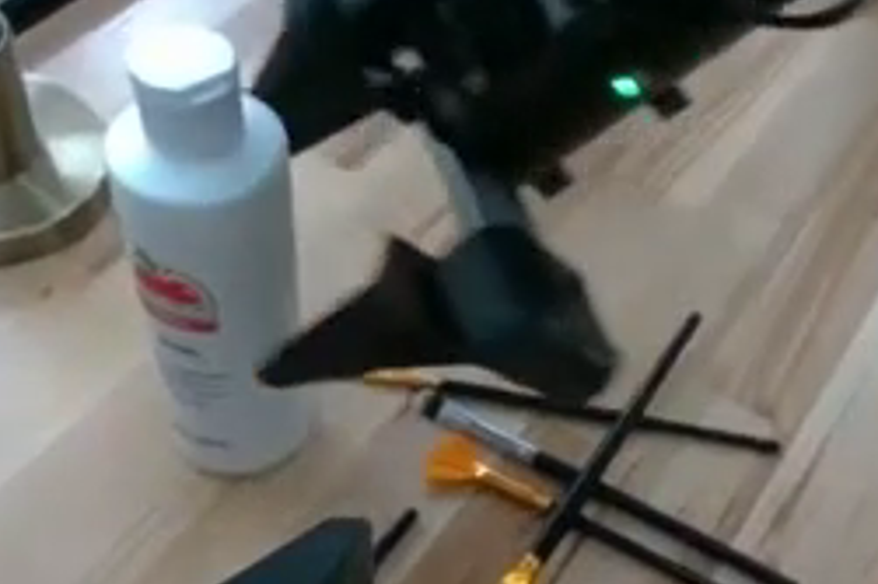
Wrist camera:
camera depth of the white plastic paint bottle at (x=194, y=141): 29.5 centimetres.
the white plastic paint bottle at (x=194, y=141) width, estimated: 4.4 centimetres.
